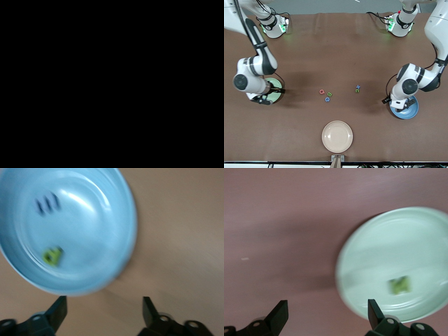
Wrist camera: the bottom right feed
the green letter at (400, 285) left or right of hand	right
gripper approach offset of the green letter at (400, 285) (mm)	73
